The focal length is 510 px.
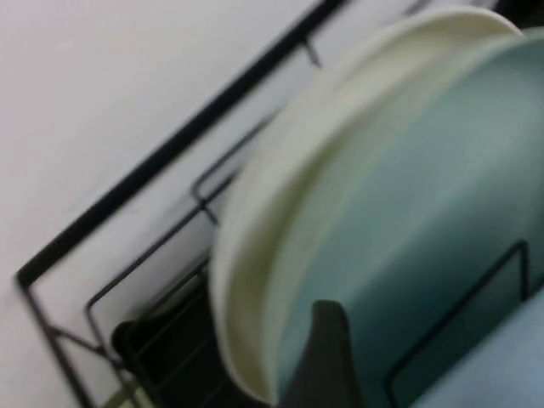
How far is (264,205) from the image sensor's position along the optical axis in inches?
7.54

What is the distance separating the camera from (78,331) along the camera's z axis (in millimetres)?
353

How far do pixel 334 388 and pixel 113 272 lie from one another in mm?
286

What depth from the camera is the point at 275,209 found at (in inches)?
7.60

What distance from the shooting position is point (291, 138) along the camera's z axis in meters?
0.19

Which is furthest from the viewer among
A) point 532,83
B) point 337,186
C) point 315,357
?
point 532,83

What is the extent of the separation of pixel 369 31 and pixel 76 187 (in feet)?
0.76

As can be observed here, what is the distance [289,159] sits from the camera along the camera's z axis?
0.19 m

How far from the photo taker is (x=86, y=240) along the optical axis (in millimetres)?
314

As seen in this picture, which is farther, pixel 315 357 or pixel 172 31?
pixel 172 31

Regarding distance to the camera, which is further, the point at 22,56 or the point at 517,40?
the point at 22,56

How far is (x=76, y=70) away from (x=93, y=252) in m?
0.12

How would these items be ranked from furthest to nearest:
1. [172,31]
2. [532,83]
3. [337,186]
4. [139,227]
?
[139,227] > [172,31] > [532,83] > [337,186]

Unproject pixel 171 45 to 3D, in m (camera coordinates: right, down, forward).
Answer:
(-0.052, -0.088, 0.275)

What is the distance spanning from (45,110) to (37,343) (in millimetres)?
162

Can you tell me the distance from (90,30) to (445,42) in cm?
16.1

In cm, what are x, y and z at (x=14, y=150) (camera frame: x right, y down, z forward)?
(-12.5, -3.0, 25.4)

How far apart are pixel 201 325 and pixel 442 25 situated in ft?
0.87

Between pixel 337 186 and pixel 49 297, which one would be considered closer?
pixel 337 186

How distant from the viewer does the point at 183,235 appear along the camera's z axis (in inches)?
14.43

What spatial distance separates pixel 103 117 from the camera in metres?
0.27

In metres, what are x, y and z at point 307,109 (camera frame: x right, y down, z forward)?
(0.014, -0.038, 0.189)

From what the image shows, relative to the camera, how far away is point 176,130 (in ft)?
1.01
